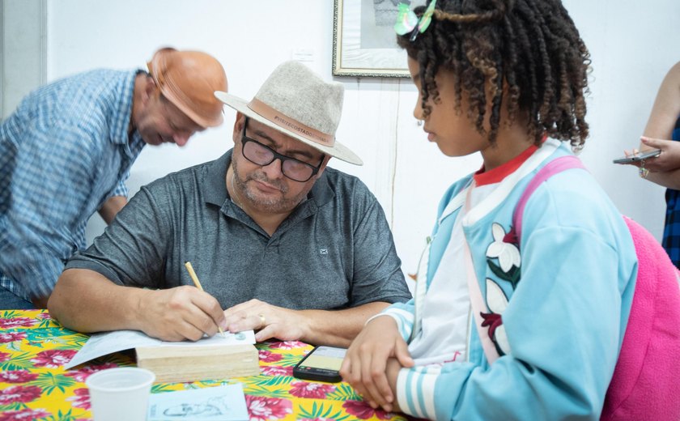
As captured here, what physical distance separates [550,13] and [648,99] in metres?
1.81

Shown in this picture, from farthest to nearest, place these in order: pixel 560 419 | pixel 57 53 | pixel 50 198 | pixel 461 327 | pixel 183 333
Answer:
pixel 57 53
pixel 50 198
pixel 183 333
pixel 461 327
pixel 560 419

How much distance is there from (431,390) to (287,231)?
1030mm

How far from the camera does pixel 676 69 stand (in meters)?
2.16

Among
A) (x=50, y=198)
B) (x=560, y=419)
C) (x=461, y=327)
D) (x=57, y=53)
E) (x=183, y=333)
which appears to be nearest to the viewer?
(x=560, y=419)

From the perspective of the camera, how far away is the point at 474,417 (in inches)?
29.2

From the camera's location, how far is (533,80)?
0.87 metres

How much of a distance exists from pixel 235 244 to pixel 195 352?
69 cm

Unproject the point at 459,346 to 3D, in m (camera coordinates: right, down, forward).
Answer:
(0.19, 0.22, 0.87)

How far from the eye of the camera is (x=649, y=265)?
2.64 feet

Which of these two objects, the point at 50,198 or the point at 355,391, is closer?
the point at 355,391

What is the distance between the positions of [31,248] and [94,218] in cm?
75

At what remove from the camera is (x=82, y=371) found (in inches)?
40.1

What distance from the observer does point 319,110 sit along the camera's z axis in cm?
166

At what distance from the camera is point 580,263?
703 millimetres

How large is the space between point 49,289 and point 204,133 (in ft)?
2.95

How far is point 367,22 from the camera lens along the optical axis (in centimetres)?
225

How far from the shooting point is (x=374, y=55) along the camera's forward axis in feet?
7.47

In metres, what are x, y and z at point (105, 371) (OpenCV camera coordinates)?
(-0.33, 0.23, 0.77)

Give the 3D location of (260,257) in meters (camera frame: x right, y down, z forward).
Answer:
(-0.25, 0.15, 1.70)

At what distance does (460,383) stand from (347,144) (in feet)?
5.50

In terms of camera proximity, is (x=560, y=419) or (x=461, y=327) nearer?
(x=560, y=419)
